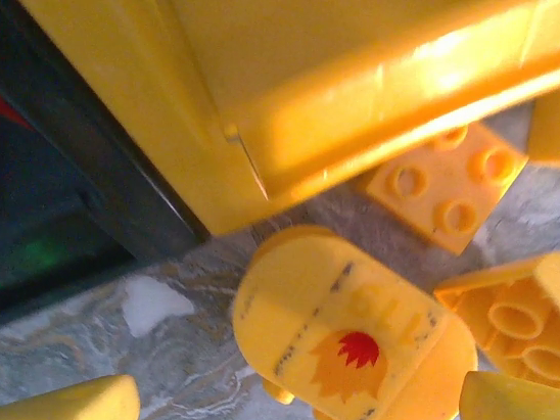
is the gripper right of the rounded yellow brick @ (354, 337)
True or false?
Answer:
False
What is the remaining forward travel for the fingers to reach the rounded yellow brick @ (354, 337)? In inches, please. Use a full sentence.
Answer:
The rounded yellow brick @ (354, 337) lies ahead of the gripper tips, along the gripper axis, by 0.3 in.
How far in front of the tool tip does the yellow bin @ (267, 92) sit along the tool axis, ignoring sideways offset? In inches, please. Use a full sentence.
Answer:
Along where the gripper points, the separation between its tips and the yellow bin @ (267, 92) is 0.4 in.
